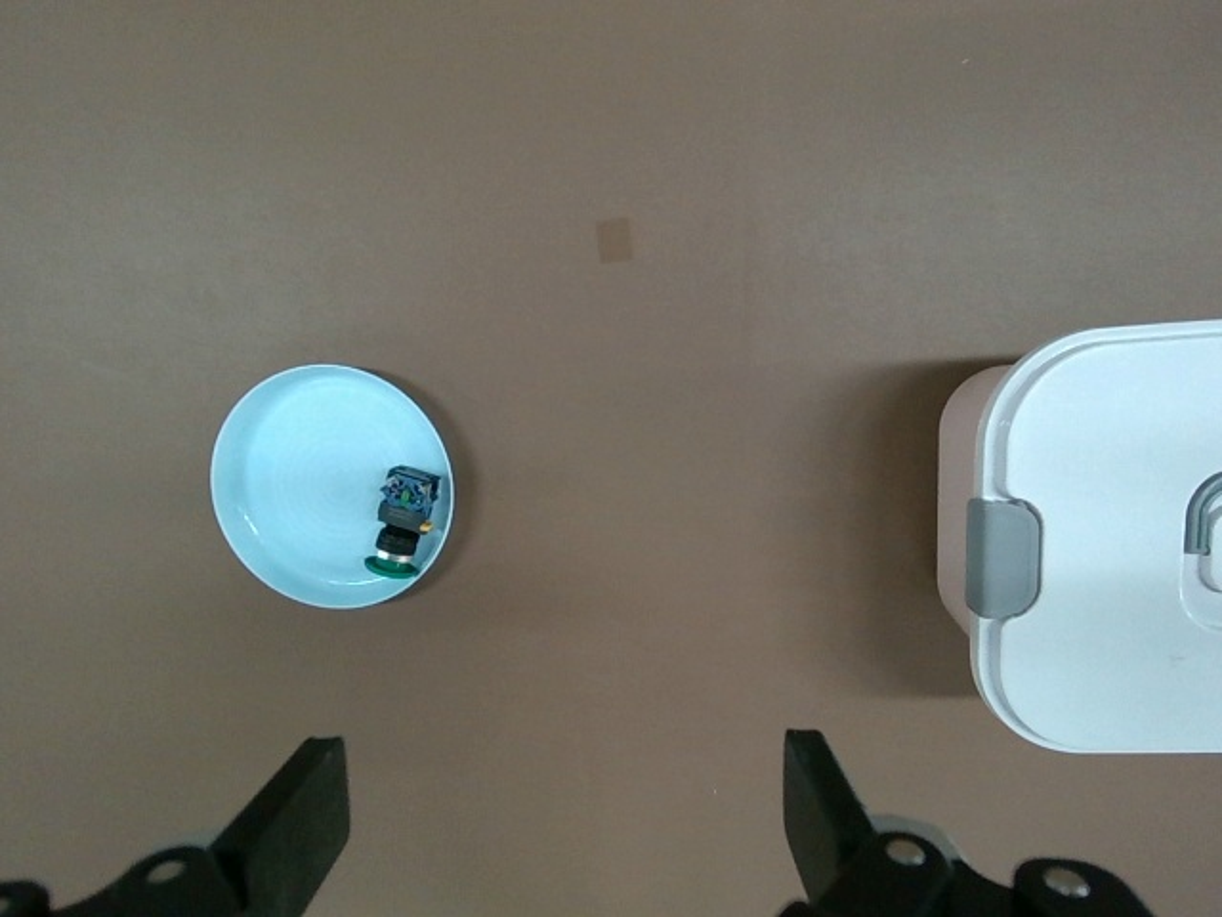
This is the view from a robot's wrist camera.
Question: How much is the width of the plate at pixel [312, 440]?
Answer: 185 mm

Question: At what distance from the camera does the plate at pixel [312, 440] appear?
Answer: 562 mm

